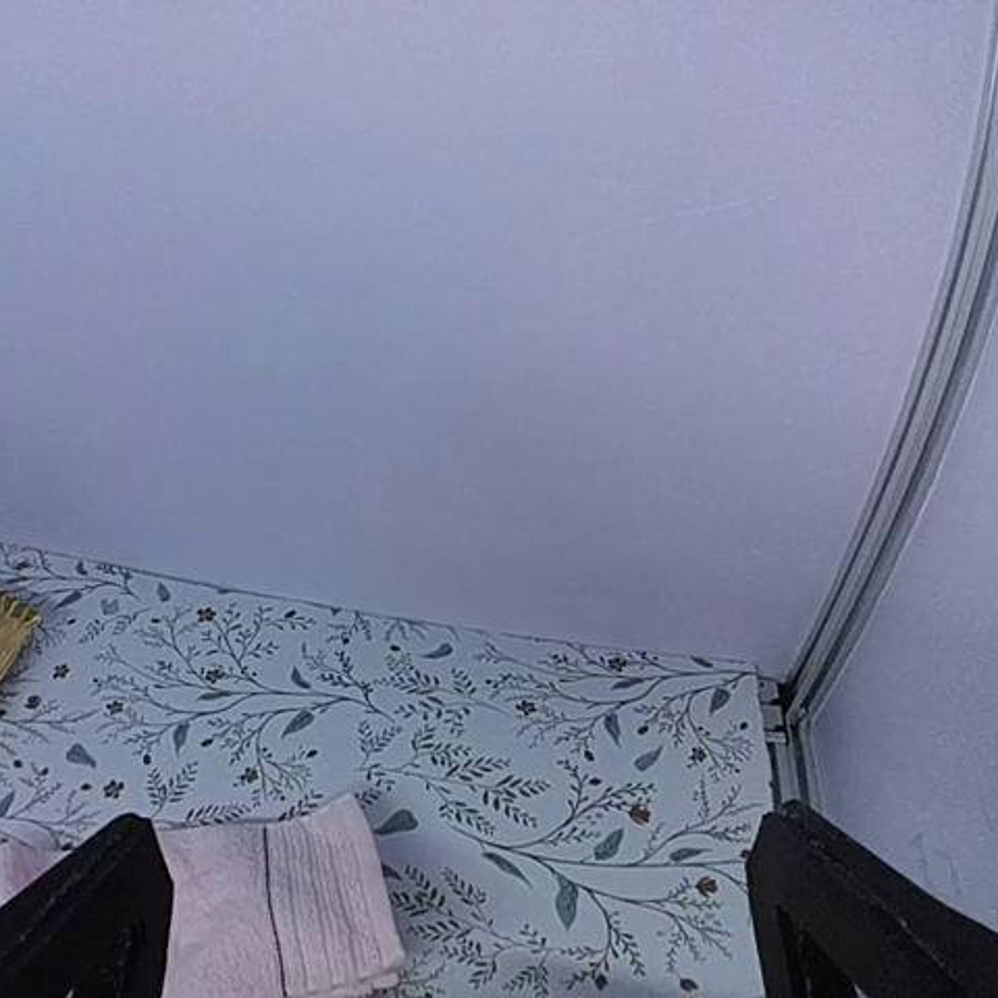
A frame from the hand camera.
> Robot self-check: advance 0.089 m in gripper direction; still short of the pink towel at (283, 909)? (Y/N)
Y
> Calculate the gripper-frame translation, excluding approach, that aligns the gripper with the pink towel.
0.098 m to the left, then 0.284 m down
